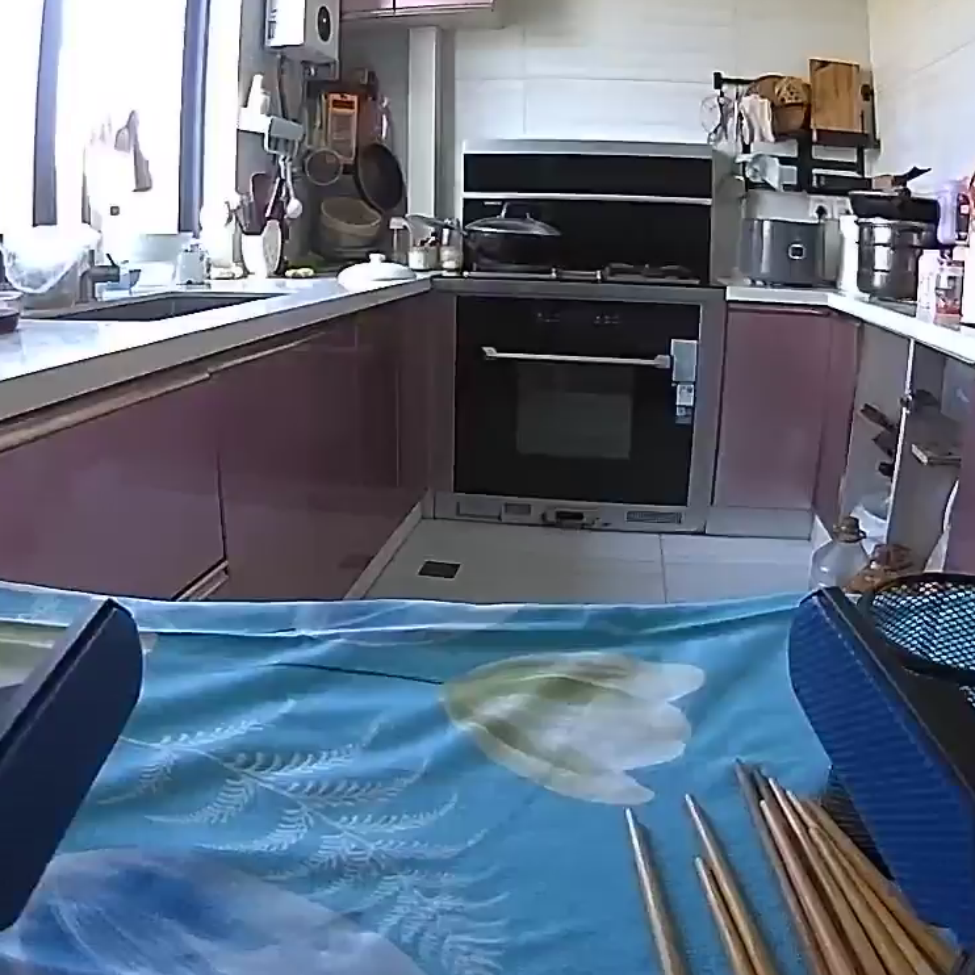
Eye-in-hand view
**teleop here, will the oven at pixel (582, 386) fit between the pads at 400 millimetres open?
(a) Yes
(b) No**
(b) No

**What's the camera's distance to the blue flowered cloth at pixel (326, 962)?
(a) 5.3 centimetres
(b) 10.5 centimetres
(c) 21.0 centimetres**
(c) 21.0 centimetres

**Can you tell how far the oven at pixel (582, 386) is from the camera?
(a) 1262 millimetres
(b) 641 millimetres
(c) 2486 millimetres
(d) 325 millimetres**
(c) 2486 millimetres

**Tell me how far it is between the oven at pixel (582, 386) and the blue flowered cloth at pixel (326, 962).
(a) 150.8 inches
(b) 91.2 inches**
(b) 91.2 inches

